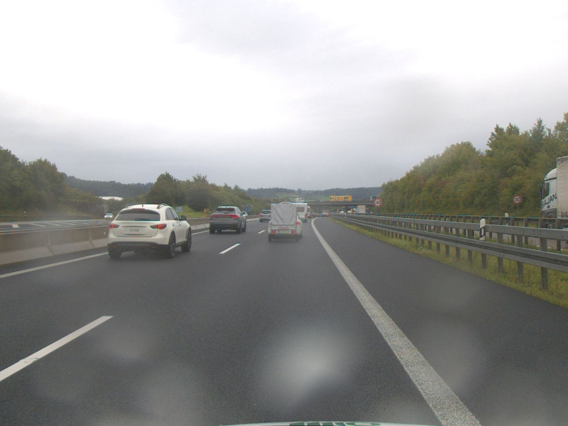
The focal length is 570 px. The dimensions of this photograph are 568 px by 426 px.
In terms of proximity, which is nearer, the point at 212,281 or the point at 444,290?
the point at 444,290

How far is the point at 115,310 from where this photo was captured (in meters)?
8.79

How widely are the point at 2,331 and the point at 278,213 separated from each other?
20.6 m

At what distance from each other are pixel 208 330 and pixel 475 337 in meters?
3.36

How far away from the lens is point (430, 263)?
1650cm

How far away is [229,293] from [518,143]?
6077 centimetres

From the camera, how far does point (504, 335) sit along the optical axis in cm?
707

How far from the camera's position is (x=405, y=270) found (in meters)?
15.0

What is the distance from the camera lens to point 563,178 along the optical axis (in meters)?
29.8

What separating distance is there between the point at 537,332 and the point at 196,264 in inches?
423

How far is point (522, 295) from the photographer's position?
10.3 m

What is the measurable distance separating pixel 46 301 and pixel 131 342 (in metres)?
3.61

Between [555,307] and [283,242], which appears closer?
[555,307]

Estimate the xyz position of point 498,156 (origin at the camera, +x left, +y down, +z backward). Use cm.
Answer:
(-2479, -630, -6544)

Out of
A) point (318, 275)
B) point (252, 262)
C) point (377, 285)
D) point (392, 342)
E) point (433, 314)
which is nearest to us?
point (392, 342)

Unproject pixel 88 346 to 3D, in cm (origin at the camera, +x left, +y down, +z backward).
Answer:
(218, 141, -648)

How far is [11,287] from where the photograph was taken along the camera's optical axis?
37.1 ft

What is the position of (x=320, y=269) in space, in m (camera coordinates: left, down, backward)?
(-0.95, 1.39, -14.71)

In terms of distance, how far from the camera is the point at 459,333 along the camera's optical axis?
723cm

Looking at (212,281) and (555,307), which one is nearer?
(555,307)

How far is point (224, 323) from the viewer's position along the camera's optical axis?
7871mm

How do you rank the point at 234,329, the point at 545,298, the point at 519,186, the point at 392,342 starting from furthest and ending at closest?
the point at 519,186
the point at 545,298
the point at 234,329
the point at 392,342

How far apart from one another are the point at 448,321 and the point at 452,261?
9220mm
